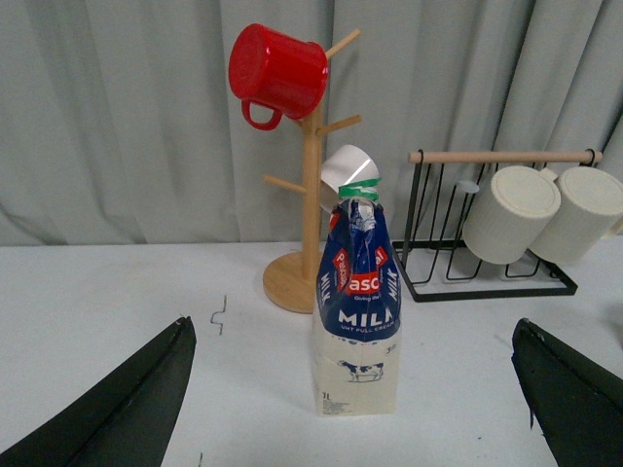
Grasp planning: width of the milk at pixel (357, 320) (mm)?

69 millimeters

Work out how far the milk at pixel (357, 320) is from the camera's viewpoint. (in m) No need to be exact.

0.28 meters

